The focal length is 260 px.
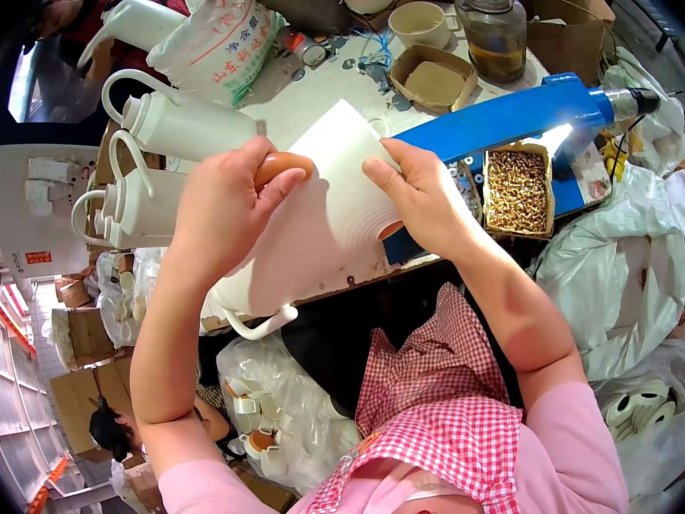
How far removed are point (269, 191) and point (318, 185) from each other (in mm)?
57

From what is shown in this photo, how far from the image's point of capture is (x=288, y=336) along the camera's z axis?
0.55 meters

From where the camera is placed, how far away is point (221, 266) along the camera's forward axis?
19.1 cm

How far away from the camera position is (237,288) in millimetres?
321

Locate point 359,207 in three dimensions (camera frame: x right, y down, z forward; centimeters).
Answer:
(1.7, -4.8, 25.4)

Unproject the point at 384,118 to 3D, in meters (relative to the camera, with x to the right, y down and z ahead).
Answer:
(0.079, -0.266, 0.451)

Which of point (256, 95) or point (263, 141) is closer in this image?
point (263, 141)

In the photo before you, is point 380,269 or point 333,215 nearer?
point 333,215

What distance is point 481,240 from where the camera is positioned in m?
0.21

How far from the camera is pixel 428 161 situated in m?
0.20

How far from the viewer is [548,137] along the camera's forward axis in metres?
0.27

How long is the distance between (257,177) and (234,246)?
5.8 centimetres

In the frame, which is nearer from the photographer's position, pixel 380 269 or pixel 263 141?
pixel 263 141

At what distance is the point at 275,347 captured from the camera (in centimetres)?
67.4

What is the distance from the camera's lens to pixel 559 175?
0.28 metres

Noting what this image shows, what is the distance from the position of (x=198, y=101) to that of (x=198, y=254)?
1.687 ft

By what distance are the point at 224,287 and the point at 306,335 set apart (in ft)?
0.82

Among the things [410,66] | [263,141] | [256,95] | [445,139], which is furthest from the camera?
[256,95]

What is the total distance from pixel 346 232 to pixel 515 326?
212 millimetres

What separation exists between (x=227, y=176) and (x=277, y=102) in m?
0.55

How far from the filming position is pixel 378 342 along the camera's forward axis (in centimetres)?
56.7

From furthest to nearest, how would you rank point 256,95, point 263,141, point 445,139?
point 256,95
point 445,139
point 263,141

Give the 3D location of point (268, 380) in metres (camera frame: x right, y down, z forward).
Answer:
(-0.191, 0.312, 0.602)
